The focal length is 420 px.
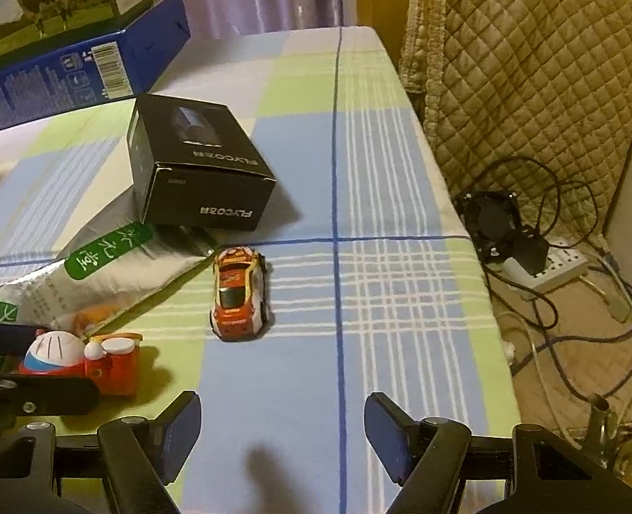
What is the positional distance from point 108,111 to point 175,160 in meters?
0.31

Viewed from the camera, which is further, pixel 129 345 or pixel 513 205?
pixel 513 205

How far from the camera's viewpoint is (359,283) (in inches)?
10.03

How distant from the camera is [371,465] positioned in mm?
178

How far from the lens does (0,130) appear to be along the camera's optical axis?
0.49 meters

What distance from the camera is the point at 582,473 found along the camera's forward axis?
6.3cm

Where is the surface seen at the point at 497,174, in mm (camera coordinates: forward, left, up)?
(668, -305, 143)

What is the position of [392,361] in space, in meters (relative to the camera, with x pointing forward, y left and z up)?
(0.216, -0.040, -0.054)

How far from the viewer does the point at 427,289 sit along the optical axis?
0.814 ft

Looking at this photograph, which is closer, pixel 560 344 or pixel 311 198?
pixel 311 198

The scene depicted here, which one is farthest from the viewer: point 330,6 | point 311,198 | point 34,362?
point 330,6

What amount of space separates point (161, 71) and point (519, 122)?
1.744ft

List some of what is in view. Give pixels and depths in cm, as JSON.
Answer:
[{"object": "blue box", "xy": [75, 76], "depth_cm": 44.1}, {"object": "toy car", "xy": [239, 292], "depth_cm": 23.0}, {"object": "quilted chair", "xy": [530, 51], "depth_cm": 52.4}]

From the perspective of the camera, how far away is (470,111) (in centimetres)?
58.3

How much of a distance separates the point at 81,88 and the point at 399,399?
1.670ft

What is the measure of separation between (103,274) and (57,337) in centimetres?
5.5

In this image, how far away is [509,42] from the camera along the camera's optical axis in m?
0.51

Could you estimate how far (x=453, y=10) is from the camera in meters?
0.50
